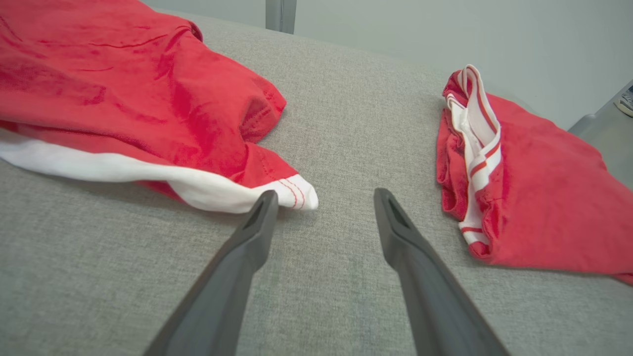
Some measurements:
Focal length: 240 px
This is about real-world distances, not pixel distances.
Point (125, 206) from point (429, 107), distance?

Roughly 27.9 centimetres

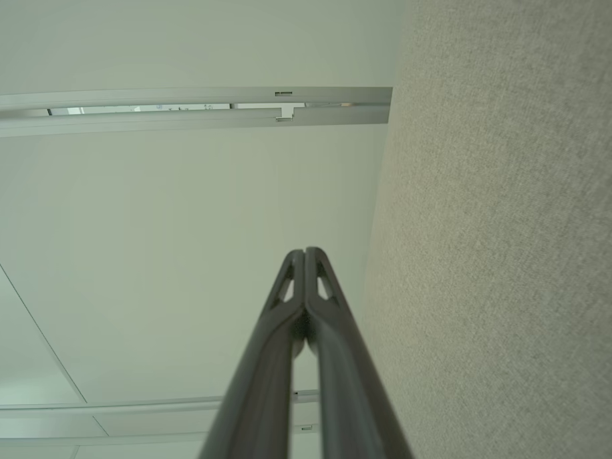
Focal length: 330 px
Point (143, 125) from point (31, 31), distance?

Roughly 23.7 centimetres

